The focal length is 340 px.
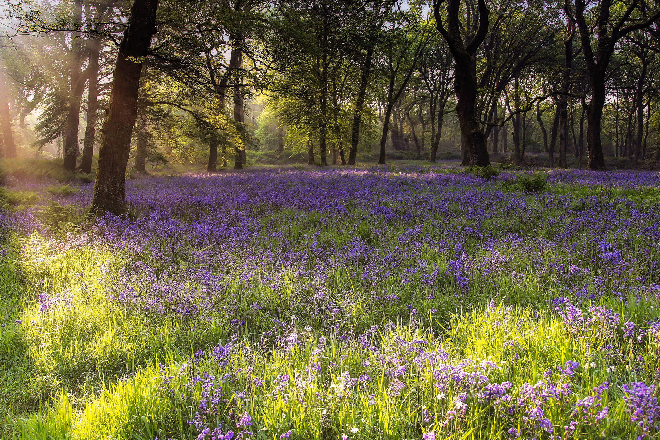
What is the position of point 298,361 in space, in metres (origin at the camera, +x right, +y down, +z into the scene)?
(-0.24, 1.09, 2.62)

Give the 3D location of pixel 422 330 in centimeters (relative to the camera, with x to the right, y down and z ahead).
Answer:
(80, 96, 296)

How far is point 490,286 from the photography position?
12.7 feet

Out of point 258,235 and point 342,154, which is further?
point 342,154

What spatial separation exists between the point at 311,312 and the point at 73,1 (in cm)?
2364

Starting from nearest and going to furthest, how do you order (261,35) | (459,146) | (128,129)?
1. (128,129)
2. (261,35)
3. (459,146)

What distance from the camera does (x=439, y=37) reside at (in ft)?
112

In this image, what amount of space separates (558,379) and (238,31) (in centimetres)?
1066

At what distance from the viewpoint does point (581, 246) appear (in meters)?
4.89

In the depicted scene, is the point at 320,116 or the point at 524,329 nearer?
the point at 524,329

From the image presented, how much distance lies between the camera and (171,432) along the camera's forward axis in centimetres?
204

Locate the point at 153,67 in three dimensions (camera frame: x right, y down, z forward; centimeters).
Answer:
(-413, -357, 790)

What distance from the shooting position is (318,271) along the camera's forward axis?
436cm

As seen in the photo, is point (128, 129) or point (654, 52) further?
point (654, 52)

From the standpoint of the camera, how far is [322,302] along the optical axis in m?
3.59

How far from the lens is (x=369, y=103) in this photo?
32.6 meters

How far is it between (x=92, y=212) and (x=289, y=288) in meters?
6.32

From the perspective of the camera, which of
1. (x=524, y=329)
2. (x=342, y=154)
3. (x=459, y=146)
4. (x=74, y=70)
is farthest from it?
(x=459, y=146)

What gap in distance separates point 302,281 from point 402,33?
27.0 meters

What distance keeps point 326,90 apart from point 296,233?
70.6 feet

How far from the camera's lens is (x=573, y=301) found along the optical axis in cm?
327

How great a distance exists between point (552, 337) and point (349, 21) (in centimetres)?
2385

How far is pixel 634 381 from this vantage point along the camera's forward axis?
2.15 meters
